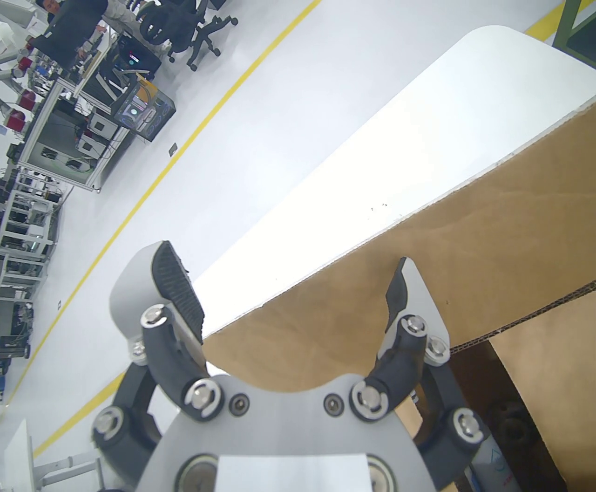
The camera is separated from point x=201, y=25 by 229.4 cm.
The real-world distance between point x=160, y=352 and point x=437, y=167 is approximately 41.7 cm.
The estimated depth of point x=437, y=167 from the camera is 34.1 cm.
